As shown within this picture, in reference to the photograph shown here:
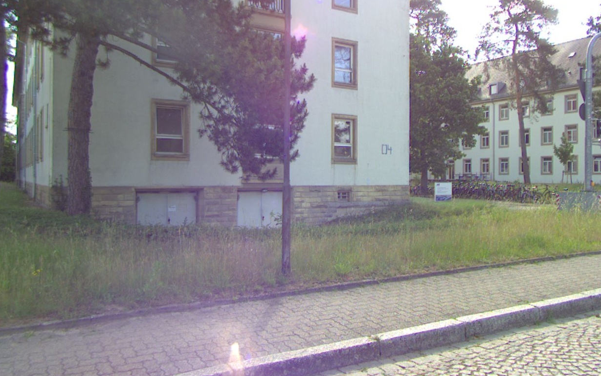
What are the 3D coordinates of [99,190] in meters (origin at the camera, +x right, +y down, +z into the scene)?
(-7.27, 0.07, 17.08)

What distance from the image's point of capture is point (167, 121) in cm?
2185

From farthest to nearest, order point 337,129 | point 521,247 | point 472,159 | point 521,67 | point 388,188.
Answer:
point 472,159
point 521,67
point 337,129
point 388,188
point 521,247

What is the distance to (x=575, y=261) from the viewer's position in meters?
8.15

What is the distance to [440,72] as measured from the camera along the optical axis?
39545 millimetres

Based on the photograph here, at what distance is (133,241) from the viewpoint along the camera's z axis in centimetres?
855

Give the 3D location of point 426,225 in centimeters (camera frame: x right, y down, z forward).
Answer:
(302, 87, 1182)

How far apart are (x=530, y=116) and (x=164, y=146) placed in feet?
178

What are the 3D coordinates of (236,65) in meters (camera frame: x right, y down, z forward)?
(-1.18, -2.15, 8.70)

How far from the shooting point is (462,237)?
30.0 ft

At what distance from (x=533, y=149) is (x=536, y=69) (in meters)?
14.4

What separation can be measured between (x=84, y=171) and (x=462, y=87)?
97.4 feet

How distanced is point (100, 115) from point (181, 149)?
3228mm

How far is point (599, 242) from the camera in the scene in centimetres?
997

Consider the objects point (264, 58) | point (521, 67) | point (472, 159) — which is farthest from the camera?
point (472, 159)

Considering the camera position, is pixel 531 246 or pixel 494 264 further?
pixel 531 246

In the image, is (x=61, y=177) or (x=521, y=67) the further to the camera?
(x=521, y=67)

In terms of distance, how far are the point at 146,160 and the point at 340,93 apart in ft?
31.7

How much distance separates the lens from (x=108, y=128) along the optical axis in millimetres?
17188

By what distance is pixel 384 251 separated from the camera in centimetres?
791

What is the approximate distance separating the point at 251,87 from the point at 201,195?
1042cm

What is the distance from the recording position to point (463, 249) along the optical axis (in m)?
8.26

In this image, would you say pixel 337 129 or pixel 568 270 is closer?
pixel 568 270
